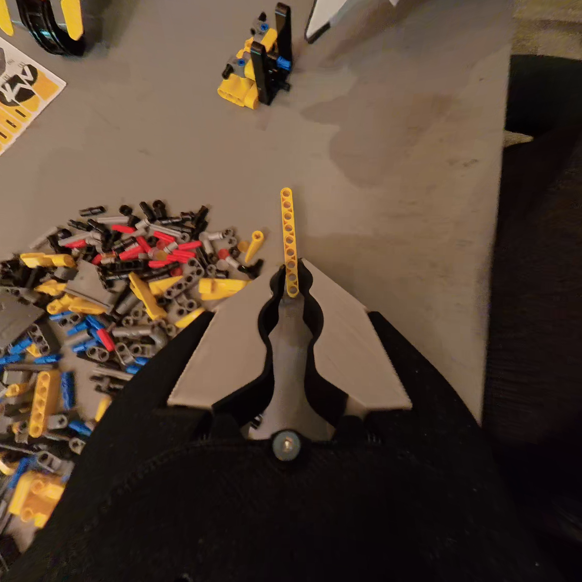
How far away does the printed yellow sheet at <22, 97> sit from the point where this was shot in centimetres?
The printed yellow sheet at <22, 97> has a depth from the camera of 19.8 centimeters.
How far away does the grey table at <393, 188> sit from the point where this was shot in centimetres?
The grey table at <393, 188> has a depth from the camera of 17.7 centimeters.
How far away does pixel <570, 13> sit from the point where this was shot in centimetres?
Pixel <570, 13> has a depth from the camera of 101.6 centimeters.
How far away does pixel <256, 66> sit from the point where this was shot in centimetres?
Pixel <256, 66> has a depth from the camera of 16.0 centimeters.
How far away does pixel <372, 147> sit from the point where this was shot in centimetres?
Pixel <372, 147> has a depth from the camera of 18.2 centimeters.
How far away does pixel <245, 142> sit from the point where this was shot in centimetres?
Pixel <245, 142> has a depth from the camera of 18.7 centimeters.
